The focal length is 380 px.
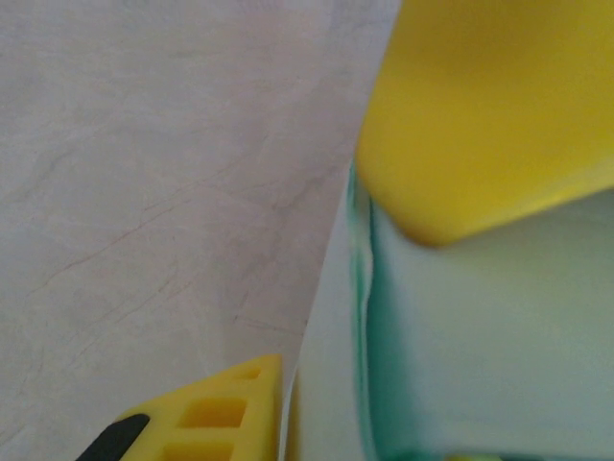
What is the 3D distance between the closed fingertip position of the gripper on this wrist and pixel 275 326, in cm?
5.2

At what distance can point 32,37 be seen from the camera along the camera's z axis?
24.9 centimetres

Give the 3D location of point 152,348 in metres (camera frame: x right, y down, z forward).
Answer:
(-0.051, 0.040, 0.129)

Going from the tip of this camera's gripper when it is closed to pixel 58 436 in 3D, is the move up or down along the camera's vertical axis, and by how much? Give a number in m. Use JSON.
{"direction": "down", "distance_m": 0.023}

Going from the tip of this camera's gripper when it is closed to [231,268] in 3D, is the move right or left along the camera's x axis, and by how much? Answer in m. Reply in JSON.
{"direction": "left", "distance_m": 0.030}

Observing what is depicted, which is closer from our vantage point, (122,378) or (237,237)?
(122,378)

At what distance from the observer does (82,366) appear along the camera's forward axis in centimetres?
12.0

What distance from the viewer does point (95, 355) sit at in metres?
0.12

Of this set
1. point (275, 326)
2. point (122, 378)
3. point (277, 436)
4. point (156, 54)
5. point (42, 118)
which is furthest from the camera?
point (156, 54)

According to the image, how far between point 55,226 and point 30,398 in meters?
0.07

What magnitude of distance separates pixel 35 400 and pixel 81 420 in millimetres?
15

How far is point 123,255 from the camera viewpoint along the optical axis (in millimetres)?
151

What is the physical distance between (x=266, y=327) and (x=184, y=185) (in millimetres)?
84

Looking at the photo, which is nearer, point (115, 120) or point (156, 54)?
point (115, 120)

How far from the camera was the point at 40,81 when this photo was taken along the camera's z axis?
219 millimetres

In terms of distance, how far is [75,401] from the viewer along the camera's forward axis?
0.372 feet

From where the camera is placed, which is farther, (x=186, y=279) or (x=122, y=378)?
(x=186, y=279)

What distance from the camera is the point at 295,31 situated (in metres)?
0.34

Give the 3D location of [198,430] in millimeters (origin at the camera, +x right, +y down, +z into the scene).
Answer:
(-16, 31, 59)

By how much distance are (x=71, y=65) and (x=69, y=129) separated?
6.9cm

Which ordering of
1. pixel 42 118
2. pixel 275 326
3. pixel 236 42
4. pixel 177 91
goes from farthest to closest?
pixel 236 42 → pixel 177 91 → pixel 42 118 → pixel 275 326

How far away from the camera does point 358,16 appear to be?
15.98 inches

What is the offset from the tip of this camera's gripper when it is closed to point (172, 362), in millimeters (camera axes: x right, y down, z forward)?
(-45, 9, 34)

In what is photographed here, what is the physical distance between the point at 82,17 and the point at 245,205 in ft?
0.74

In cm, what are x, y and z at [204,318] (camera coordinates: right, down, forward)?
(-3.6, 3.2, 14.0)

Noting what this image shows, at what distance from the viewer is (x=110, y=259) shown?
0.488ft

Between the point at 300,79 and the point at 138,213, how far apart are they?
6.77 inches
